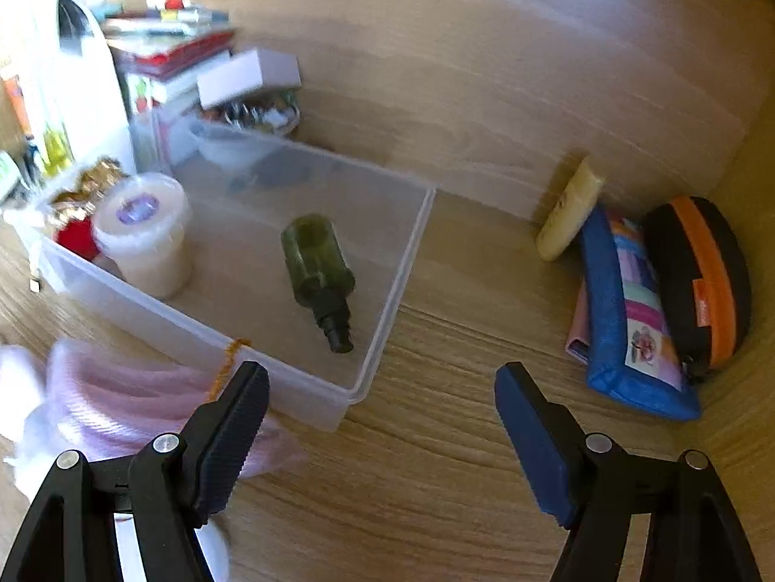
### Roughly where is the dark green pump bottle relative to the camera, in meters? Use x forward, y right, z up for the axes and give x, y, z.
0.220, -0.036, 0.000

